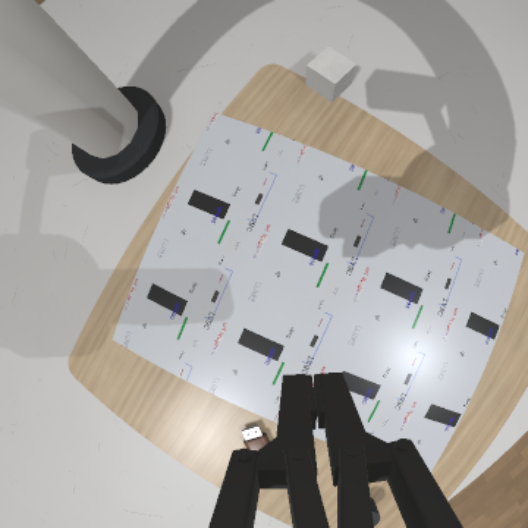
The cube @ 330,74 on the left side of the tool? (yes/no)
No
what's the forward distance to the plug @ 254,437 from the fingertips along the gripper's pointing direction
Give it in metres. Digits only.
0.080
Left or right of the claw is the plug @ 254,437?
left
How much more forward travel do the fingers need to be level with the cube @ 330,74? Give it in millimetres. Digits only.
147
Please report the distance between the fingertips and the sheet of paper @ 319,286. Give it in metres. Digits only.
0.123
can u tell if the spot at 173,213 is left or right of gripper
left
